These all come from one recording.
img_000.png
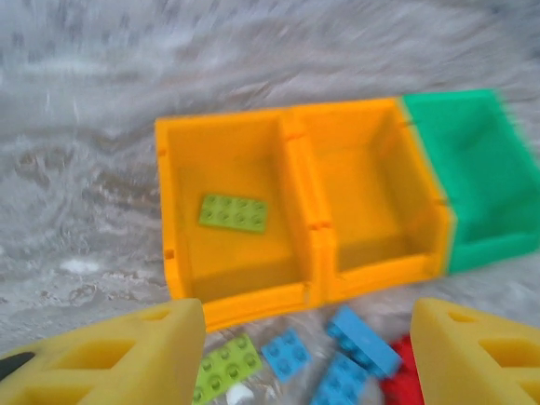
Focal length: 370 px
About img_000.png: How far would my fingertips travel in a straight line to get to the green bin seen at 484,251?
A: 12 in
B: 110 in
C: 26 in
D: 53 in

A

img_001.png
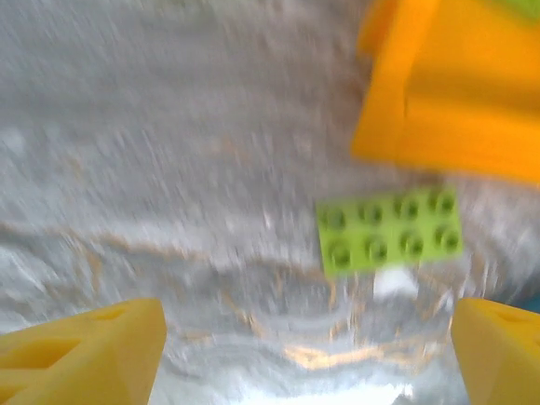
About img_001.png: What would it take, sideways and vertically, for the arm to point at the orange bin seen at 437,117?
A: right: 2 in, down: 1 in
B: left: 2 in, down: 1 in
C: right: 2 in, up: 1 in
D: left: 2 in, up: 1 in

C

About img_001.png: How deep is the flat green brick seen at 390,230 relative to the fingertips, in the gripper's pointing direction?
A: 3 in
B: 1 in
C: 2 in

A

